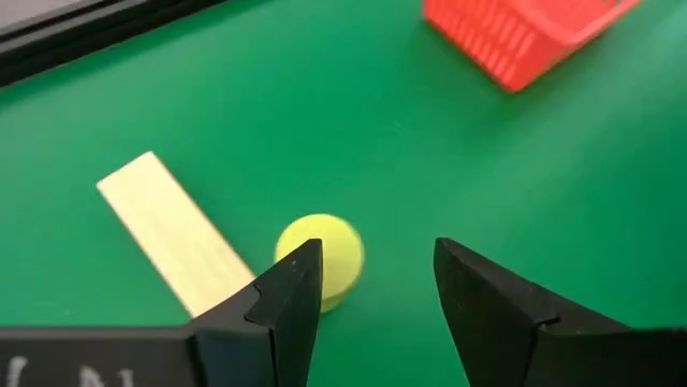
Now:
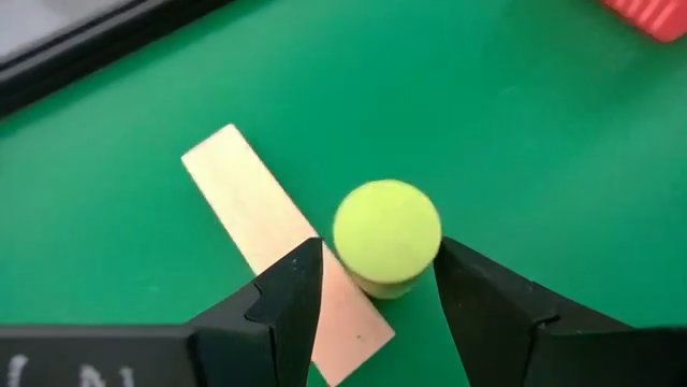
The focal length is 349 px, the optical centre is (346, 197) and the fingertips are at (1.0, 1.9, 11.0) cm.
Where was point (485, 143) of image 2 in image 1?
[385, 171]
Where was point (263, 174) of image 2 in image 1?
[182, 200]
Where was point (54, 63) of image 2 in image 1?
out of view
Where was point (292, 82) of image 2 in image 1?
[209, 112]
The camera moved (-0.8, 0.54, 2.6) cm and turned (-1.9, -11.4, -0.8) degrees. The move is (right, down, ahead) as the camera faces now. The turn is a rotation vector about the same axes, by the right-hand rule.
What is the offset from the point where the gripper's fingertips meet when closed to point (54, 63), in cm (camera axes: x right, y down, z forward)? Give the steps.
Same point in image 1: out of view, so can't triangulate
Depth by eye ≈ 20.5 cm
Right of the camera ≈ -17.4 cm
Down from the camera ≈ -7.9 cm
Offset = (right, down, depth) − fingertips = (-17.4, -7.9, 20.5) − (1.0, 1.9, 11.0) = (-18.4, -9.8, 9.5) cm
Is that point where the fingertips would close? no
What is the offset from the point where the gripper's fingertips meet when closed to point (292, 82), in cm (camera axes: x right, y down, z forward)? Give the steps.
Same point in image 1: (209, 112)
Lens distortion: small
With the camera's turn undone = (209, 112) rotated by (1.9, 11.4, 0.8) degrees = (285, 103)
Disparity in y = 103 − 82 = 21 px
Pixels from centre = 103 − 197 = -94 px
Depth = (focal length × move down − pixels from centre × move ahead) / disparity = (349 × 0.54 − (-94) × 2.6) / 21 = (188.46 − (-244.4)) / 21 = 432.86 / 21 = 20.6 cm
Right of the camera = (x − centre x) × depth / focal length = (292 − 346) × 20.6 / 349 = -3.2 cm
Down from the camera = (y − centre y) × depth / focal length = (82 − 197) × 20.6 / 349 = -6.8 cm
Offset = (right, down, depth) − fingertips = (-3.2, -6.8, 20.6) − (1.0, 1.9, 11.0) = (-4.2, -8.7, 9.6) cm
Is that point where the fingertips would close? no
